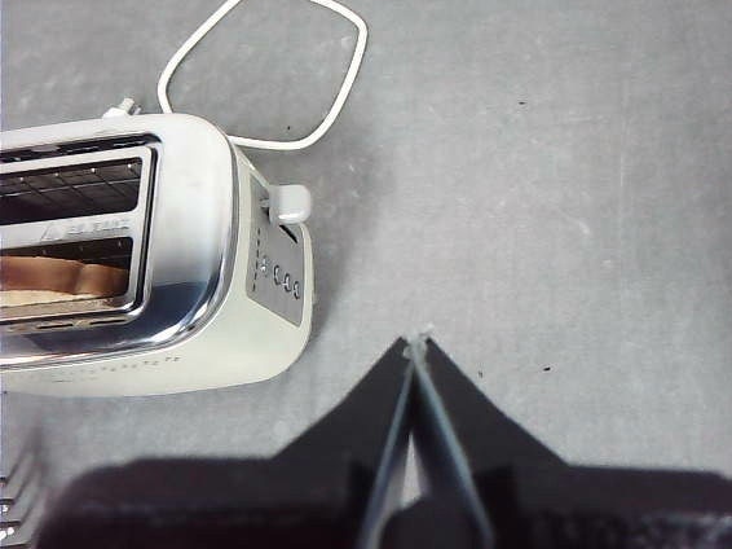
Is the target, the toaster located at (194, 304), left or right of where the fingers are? Left.
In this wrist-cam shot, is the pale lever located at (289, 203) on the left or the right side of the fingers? Left.
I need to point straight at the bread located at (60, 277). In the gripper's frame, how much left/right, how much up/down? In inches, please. 7.5 in to the left, 2.3 in down.
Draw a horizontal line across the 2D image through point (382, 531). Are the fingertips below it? No.
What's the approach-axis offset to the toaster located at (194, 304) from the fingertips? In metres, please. 0.175 m.
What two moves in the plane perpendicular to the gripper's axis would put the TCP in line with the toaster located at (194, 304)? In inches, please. 5.0 in to the left, 3.2 in down.
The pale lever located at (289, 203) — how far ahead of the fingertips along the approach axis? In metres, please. 0.254 m.
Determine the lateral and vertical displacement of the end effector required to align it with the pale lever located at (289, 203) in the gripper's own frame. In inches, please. 3.5 in to the left, 1.9 in down.
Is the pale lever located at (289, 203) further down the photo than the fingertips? No.
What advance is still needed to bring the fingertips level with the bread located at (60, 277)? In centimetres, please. 16.5 cm.
